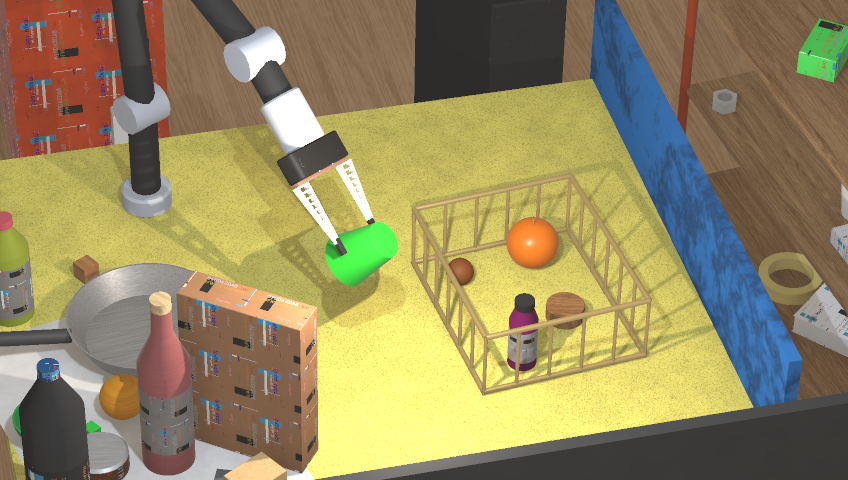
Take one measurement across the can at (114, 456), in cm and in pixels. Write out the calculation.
Real size ~ 5.5 cm
Endpoints: (89, 456), (128, 456)
Size in the image = 128 - 89 = 39 px
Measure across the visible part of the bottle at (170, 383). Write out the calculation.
Real size ~ 7.4 cm
Endpoints: (138, 385), (191, 382)
Size in the image = sqrt((191 - 138)**2 + (385 - 382)**2) = 53 px
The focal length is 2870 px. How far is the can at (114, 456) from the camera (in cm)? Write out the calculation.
Distance from the camera = focal length * real size / size in the image = 2870 * 5.5 / 39 = 404.7 cm
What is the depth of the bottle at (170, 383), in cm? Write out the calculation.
Distance from the camera = focal length * real size / size in the image = 2870 * 7.4 / 53 = 400.7 cm
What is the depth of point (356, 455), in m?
4.122
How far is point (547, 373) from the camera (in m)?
4.244
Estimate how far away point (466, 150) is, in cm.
467.3
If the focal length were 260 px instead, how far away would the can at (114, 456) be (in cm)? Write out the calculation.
Distance from the camera = focal length * real size / size in the image = 260 * 5.5 / 39 = 36.7 cm
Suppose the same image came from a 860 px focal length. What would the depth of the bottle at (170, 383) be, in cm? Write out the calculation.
Distance from the camera = focal length * real size / size in the image = 860 * 7.4 / 53 = 120.1 cm
